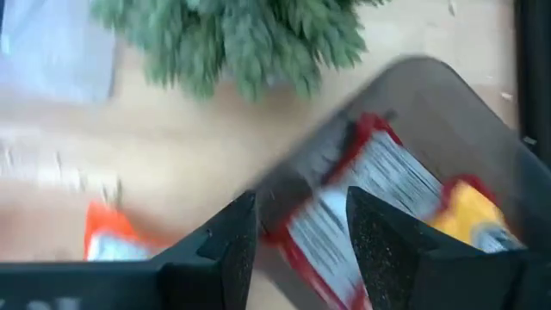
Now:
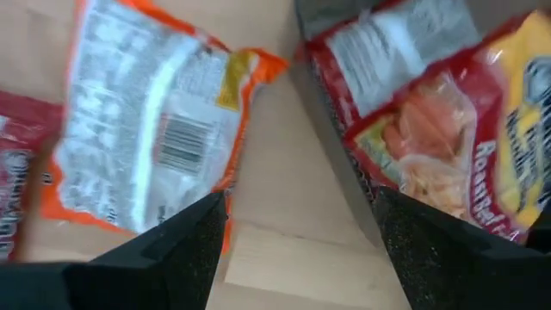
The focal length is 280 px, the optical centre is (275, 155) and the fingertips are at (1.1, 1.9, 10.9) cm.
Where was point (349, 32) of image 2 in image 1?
[303, 216]
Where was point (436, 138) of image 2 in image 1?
out of view
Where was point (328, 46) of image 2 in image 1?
[289, 234]
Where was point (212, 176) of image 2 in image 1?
out of view
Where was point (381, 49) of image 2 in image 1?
[337, 229]
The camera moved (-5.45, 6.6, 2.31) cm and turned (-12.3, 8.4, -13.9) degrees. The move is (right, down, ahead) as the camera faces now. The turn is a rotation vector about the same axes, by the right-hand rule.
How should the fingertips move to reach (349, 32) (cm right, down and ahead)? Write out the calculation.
Match in image 1: (303, 216)
Lens distortion: small
With the camera's turn undone = (303, 216) rotated by (12.3, -8.4, 13.9) degrees = (254, 155)
Parallax in y = 155 − 32 = 123 px
Pixels from centre = 155 − 155 = 0 px
Depth = (focal length × move down − pixels from centre × move ahead) ÷ parallax = (280 × 6.6 − 0 × 2.31) ÷ 123 = (1848 − 0) ÷ 123 = 1848 ÷ 123 = 15.0 cm
Right of the camera = (x − centre x) × depth ÷ focal length = (349 − 275) × 15.0 ÷ 280 = 4.0 cm
Down from the camera = (y − centre y) × depth ÷ focal length = (32 − 155) × 15.0 ÷ 280 = -6.6 cm
From the fingertips = (right, down, depth) − fingertips = (4.0, -6.6, 15.0) − (1.1, 1.9, 10.9) = (2.9, -8.5, 4.1) cm
If I closed now, would that point be between the fingertips? no
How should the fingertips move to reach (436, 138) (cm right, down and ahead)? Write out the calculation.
Match in image 1: out of view, so can't triangulate
Estimated depth ≈ 13.3 cm
Right of the camera ≈ 7.8 cm
Down from the camera ≈ -0.9 cm
From the fingertips = (right, down, depth) − fingertips = (7.8, -0.9, 13.3) − (1.1, 1.9, 10.9) = (6.7, -2.8, 2.4) cm
If I closed now, would that point be between the fingertips? no
